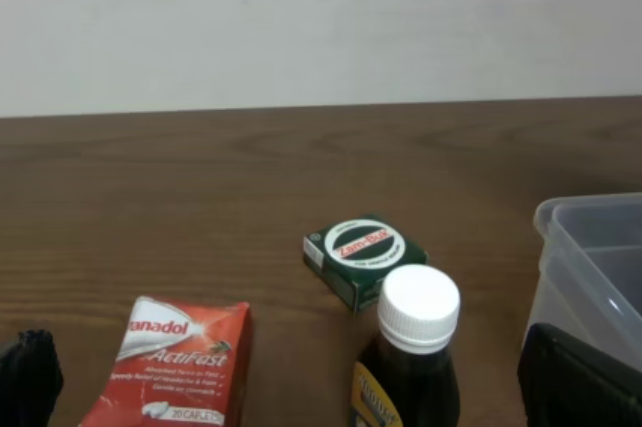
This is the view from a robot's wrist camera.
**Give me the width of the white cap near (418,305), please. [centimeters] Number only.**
2.8

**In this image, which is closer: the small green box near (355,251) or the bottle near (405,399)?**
bottle

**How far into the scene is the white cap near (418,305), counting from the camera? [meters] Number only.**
0.181

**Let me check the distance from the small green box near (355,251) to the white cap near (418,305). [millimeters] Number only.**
159

